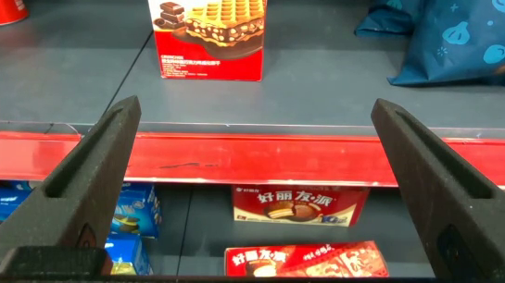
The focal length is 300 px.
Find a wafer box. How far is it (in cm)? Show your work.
Pixel: (347, 259)
Edge pixels: (225, 259), (383, 259)
Span in the image = 383 - 225 = 158 px
True span: about 26.1 cm
Distance = focal length * true span / span in the image = 300 * 26.1 / 158 = 49.6 cm
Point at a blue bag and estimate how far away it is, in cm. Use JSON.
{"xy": [472, 45], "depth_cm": 26.3}
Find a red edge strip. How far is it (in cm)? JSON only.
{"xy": [210, 158], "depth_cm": 26.5}
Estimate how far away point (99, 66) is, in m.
0.337
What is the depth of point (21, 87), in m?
0.308
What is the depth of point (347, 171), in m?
0.261
